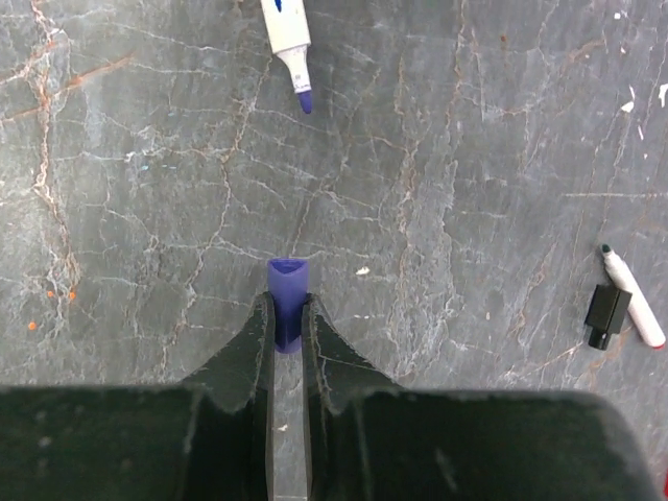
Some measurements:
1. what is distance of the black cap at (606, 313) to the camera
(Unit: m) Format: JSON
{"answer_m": 0.245}
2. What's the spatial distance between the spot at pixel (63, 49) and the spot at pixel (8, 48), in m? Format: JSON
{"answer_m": 0.014}
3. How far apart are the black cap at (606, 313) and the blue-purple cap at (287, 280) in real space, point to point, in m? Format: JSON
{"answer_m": 0.190}
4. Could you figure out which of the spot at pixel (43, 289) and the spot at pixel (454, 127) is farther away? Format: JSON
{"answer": "spot at pixel (454, 127)"}
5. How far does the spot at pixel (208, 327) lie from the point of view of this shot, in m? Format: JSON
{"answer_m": 0.161}
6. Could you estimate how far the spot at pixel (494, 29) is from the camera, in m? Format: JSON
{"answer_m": 0.187}
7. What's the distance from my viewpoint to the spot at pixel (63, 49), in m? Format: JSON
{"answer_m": 0.124}
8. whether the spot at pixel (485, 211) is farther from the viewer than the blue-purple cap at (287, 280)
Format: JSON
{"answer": true}
